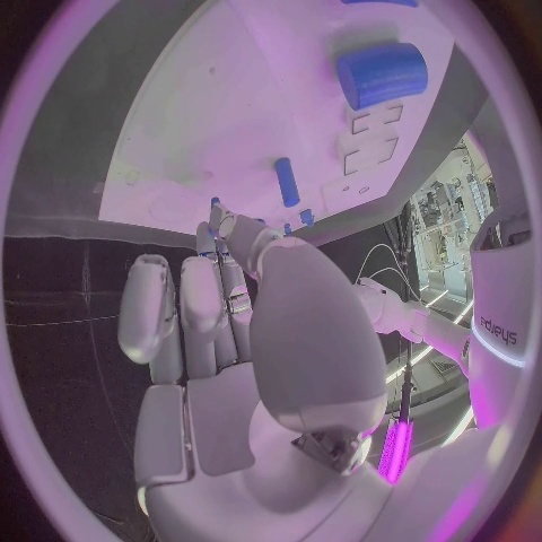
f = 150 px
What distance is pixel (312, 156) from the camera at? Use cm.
15.0
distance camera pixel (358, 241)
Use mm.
677
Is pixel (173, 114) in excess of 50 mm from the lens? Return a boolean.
True
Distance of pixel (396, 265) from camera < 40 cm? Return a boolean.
False
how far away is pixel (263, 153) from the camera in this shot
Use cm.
13.4
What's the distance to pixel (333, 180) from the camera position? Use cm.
19.9
